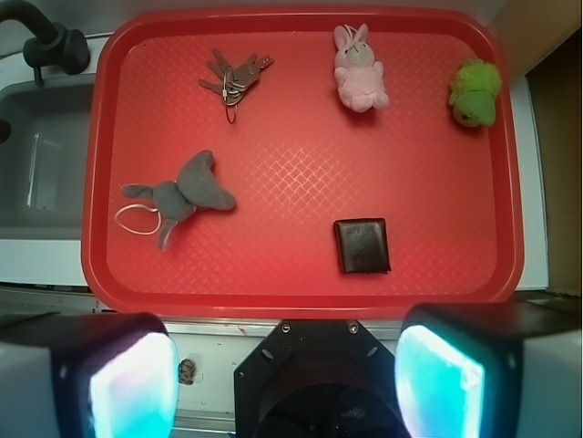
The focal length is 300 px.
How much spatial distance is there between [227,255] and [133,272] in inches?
3.78

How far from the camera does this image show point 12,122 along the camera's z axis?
1.077 ft

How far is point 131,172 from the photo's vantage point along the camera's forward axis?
0.998 feet

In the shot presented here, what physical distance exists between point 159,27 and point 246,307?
307 millimetres

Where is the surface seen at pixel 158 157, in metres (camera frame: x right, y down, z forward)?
(-0.121, -0.067, 0.305)

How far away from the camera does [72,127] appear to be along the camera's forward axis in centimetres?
32.5

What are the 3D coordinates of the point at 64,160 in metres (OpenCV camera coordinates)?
(-0.239, -0.071, 0.323)

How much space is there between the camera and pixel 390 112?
30.0 centimetres

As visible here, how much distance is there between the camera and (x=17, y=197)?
320 millimetres

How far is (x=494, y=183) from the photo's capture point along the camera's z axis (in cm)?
29.1

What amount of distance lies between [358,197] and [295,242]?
0.248 feet

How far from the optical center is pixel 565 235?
273mm

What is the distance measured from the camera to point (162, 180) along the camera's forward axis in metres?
0.30

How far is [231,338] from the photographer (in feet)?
0.95

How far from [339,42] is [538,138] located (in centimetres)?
24.0

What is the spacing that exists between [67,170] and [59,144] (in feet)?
0.11

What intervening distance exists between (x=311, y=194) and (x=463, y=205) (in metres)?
0.15

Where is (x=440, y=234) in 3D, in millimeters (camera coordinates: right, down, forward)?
(159, 11, 288)
